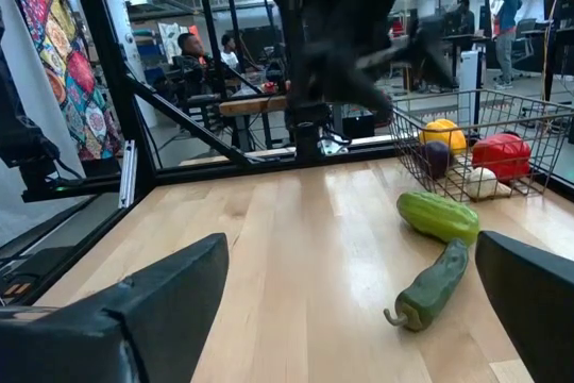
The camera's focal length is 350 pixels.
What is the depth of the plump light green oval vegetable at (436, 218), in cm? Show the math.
Actual size ≈ 5.0 cm
Edge pixels: (430, 235), (444, 198)
Apparent size = sqrt((444 - 430)^2 + (235 - 198)^2) = 40 px
Distance from the camera = focal length * actual size / apparent size = 350 * 5.0 / 40 = 43.8 cm
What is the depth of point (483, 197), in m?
0.535
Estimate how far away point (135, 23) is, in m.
3.499
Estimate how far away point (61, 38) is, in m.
2.781
